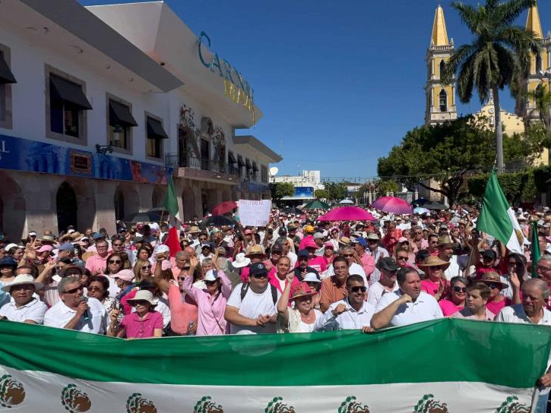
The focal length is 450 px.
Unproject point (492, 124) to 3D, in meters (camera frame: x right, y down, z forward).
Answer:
(27.28, -10.30, 54.21)

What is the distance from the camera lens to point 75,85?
1705 cm

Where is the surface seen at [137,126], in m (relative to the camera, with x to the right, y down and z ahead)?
(-6.27, -3.68, 21.02)

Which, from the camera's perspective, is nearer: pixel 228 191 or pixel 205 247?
pixel 205 247

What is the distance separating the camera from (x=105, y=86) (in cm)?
1890

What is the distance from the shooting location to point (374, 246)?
8.67 meters

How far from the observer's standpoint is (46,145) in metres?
15.0

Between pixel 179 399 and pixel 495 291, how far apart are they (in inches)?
126

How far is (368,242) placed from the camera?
29.5 feet

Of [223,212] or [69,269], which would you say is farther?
[223,212]

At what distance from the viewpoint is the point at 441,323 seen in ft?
11.2

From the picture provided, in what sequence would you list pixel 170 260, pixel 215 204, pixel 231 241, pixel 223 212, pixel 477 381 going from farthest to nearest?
pixel 215 204 > pixel 223 212 > pixel 231 241 > pixel 170 260 > pixel 477 381

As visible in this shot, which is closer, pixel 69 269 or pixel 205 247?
pixel 69 269

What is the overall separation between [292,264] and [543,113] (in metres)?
44.0

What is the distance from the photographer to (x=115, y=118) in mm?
19139

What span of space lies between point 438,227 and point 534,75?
2277 inches

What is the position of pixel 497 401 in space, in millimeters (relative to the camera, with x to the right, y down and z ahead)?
(1690, 1487, 3275)

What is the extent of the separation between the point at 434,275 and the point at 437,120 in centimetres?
6243

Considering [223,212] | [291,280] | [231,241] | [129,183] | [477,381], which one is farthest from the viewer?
[129,183]

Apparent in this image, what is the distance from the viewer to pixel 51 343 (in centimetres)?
397

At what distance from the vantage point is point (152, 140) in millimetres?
23853

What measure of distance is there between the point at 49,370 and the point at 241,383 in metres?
1.70

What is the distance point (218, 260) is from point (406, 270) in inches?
116
